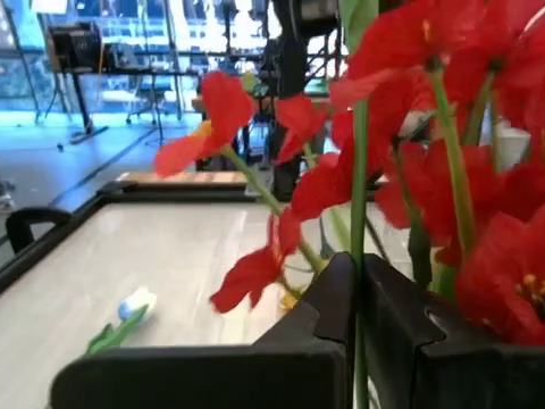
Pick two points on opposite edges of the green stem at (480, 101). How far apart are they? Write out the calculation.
Physical span ≈ 1.9 cm
Edge pixels: (470, 144), (486, 77)
Span in pixels = √((486 − 470)² + (144 − 77)²) = 69 px
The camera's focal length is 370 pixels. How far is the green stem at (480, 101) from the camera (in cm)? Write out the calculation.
Depth = focal length × physical span / span in pixels = 370 × 1.9 / 69 = 10.2 cm
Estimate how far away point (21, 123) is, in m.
4.51
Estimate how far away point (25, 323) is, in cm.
43.6
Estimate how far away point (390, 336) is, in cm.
7.3
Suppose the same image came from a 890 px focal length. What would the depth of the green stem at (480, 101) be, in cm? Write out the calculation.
Depth = focal length × physical span / span in pixels = 890 × 1.9 / 69 = 24.5 cm
